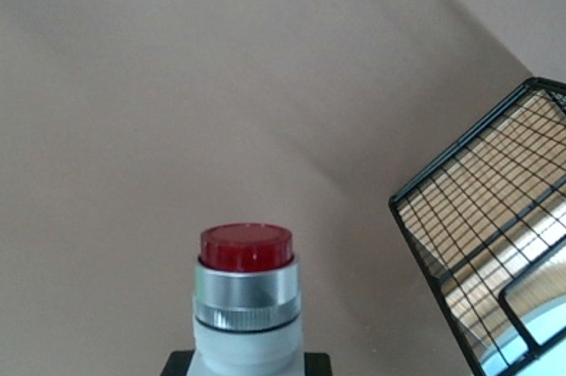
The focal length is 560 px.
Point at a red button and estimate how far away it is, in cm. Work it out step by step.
Location: (232, 246)
Endpoints: (201, 247), (290, 247)
Span in the image = 290 - 201 = 89 px
Real span ≈ 2.2 cm
Distance = focal length × real span / span in the image = 560 × 2.2 / 89 = 13.8 cm
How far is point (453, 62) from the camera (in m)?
0.45
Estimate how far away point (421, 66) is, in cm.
44.8
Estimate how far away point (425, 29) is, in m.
0.44
